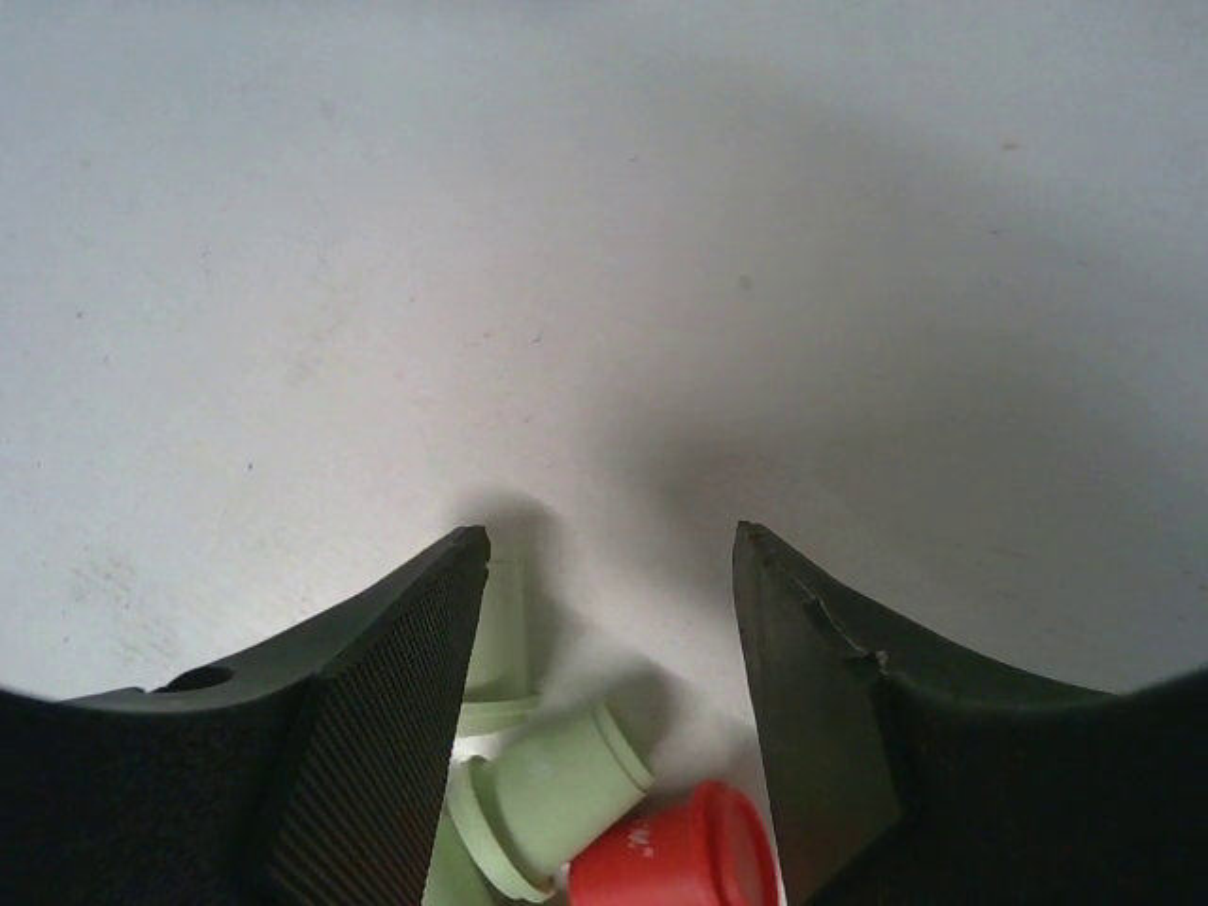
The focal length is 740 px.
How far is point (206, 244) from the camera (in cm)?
21.2
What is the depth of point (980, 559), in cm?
18.2
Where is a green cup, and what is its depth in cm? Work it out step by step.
Pixel: (525, 810)
Edges: (472, 854), (631, 746)
Size in the image = sqrt((631 - 472)**2 + (854 - 746)**2) = 192 px
Actual size ~ 4.3 cm
Depth = focal length * actual size / size in the image = 740 * 4.3 / 192 = 16.6 cm
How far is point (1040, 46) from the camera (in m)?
0.183
